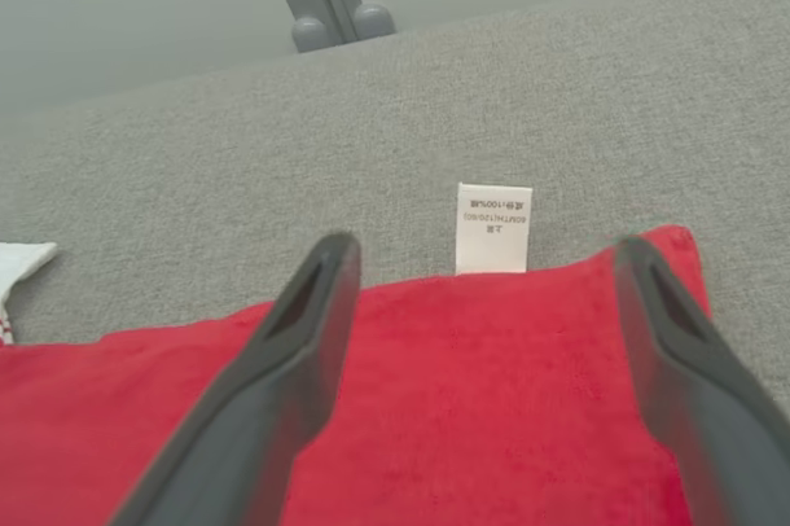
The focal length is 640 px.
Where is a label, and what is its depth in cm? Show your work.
Position in the image: (494, 207)
Edges: (491, 271), (495, 187)
Size in pixels = √((495 − 491)² + (271 − 187)²) = 84 px
Physical size ≈ 3.0 cm
Distance = focal length × physical size ÷ size in pixels = 640 × 3.0 ÷ 84 = 22.9 cm
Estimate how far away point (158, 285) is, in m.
0.261
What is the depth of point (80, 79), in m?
0.719
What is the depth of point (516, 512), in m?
0.177
